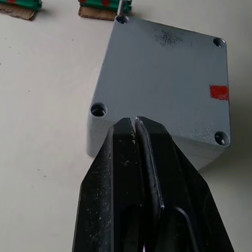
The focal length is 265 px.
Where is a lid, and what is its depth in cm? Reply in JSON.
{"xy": [169, 78], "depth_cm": 14.6}
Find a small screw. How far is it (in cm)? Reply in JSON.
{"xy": [122, 5], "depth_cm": 20.3}
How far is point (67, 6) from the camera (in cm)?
24.7
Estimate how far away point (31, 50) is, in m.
0.216
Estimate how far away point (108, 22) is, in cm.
24.3
